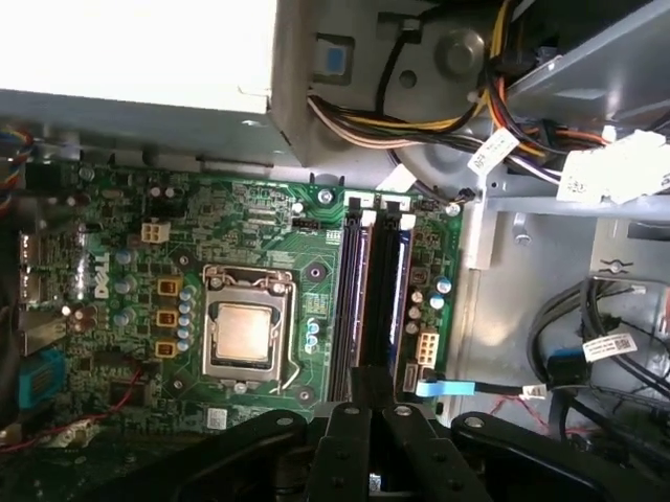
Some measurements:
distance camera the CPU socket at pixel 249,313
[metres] Roughly 0.234 metres.
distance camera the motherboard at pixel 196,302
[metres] Roughly 0.235 metres.
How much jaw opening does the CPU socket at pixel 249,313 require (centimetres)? Roughly 4.9 centimetres.
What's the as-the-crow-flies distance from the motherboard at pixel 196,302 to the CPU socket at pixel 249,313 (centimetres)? Roughly 3.1 centimetres.
